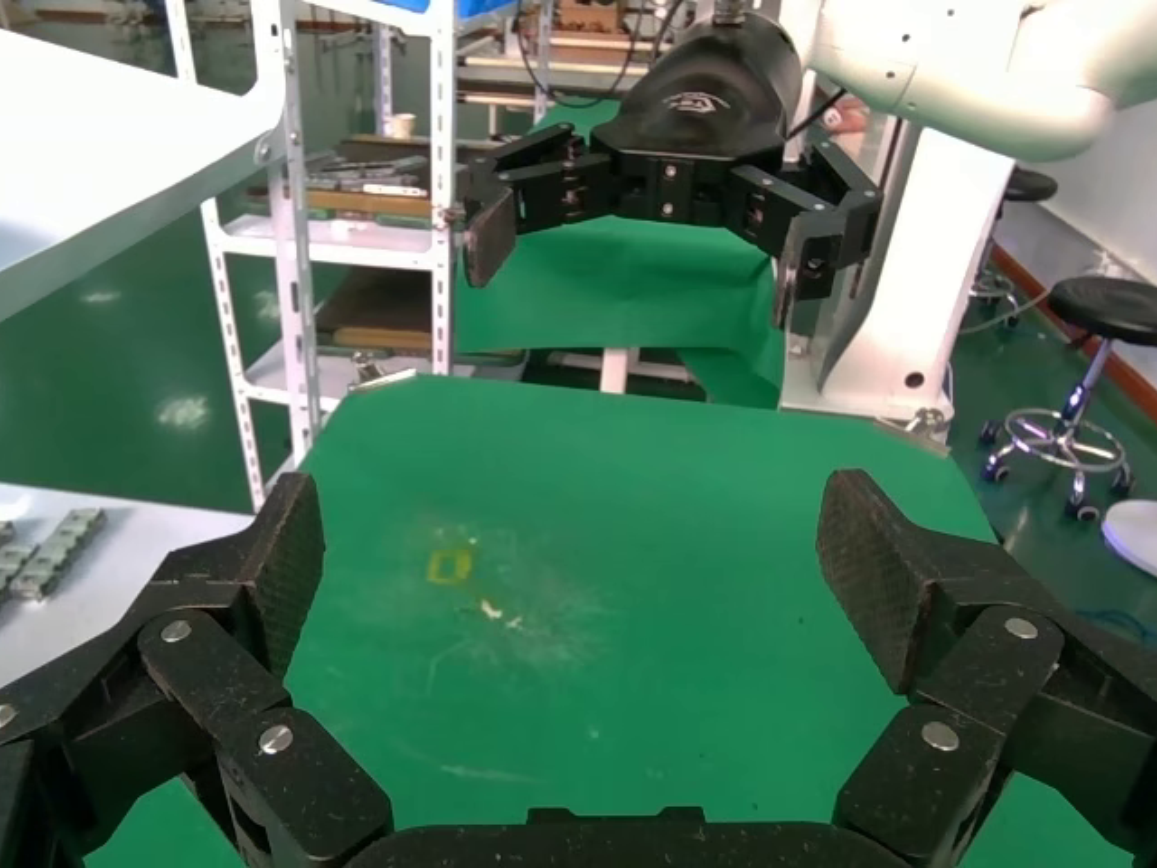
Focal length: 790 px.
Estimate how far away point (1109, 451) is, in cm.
248.5
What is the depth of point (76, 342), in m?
2.60
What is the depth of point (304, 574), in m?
0.14
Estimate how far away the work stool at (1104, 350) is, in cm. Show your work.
Real size ≈ 58.1 cm
Endpoints: (1054, 464), (1135, 280)
Size in pixels = √((1135 − 1054)² + (464 − 280)²) = 201 px
Distance from the camera = focal length × real size ÷ size in pixels = 790 × 58.1 ÷ 201 = 228.4 cm
